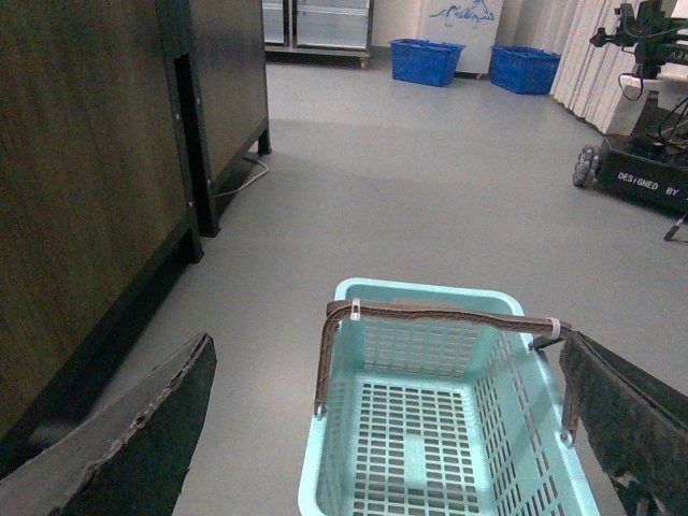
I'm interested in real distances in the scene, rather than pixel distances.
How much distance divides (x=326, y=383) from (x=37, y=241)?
42.2 centimetres

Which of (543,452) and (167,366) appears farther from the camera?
(543,452)

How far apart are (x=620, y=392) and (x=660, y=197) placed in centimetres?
162.9

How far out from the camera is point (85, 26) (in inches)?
24.49

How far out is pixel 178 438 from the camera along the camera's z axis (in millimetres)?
82

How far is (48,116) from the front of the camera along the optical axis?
0.565 meters

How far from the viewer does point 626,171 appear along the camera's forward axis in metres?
1.411

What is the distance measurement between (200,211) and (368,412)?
67.9 centimetres

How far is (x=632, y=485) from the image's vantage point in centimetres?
7.9

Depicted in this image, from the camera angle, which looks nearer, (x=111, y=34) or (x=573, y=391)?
(x=573, y=391)

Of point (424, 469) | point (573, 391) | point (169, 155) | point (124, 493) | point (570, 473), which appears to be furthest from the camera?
point (169, 155)

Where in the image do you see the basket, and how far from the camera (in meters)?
[418,290], 0.678 meters

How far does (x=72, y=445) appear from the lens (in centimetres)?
6.4

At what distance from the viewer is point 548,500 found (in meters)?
0.463

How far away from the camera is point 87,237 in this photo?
654 millimetres

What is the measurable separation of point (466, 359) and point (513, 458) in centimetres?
19.9

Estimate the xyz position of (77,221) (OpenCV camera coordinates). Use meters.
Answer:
(-0.394, -0.062, 0.630)

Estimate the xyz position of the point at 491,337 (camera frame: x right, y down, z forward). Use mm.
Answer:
(239, 118, 694)
